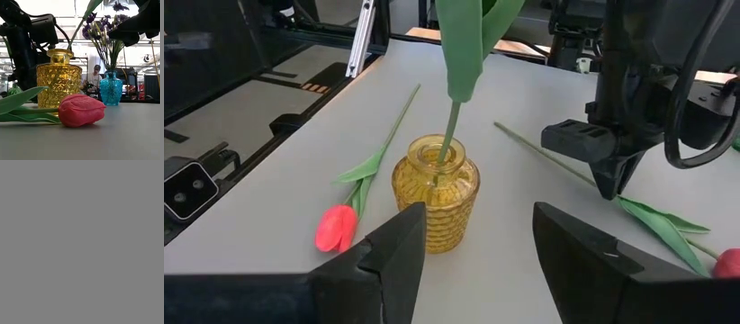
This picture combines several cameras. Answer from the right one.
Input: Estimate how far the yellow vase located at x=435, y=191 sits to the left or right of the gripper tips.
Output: left 24 millimeters
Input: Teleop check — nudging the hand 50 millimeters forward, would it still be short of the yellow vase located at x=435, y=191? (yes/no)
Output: yes
